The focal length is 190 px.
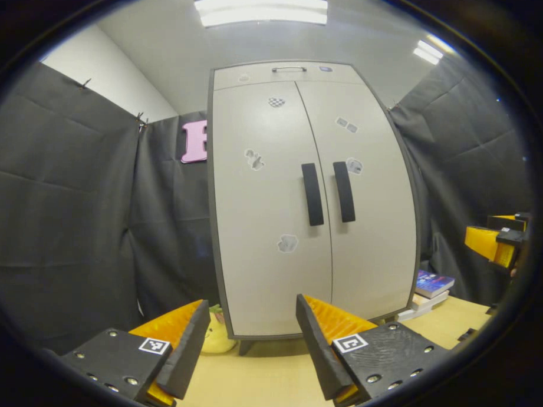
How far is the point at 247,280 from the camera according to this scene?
43.7cm

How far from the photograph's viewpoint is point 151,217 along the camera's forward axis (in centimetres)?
95.3

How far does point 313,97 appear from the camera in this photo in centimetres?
49.3

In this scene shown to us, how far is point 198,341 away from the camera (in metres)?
0.090

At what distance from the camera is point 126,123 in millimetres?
928

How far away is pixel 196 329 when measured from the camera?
0.094 meters

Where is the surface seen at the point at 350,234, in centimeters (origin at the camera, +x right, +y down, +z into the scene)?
(19.9, 8.5, 43.7)

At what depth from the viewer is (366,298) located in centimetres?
41.3

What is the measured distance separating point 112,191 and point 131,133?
21.66 inches

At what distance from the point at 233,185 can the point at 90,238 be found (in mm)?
822

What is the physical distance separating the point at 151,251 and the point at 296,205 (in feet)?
3.131

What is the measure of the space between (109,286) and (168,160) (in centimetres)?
93.2

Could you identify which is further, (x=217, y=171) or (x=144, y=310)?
(x=144, y=310)

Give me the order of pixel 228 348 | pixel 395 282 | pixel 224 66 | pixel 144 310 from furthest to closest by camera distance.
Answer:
pixel 144 310
pixel 224 66
pixel 228 348
pixel 395 282

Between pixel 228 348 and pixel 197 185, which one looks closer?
pixel 228 348

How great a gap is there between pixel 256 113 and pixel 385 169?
0.408 m

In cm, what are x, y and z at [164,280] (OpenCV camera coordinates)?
(-63.1, 53.4, 91.8)

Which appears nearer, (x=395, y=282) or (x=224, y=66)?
(x=395, y=282)

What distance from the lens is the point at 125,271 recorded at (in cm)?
75.0

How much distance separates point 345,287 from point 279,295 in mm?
175

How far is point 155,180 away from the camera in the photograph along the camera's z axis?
1002mm

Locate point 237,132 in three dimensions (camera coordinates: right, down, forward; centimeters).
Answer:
(-9.1, -22.4, 48.5)

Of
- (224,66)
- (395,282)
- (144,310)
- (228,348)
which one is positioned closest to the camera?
(395,282)
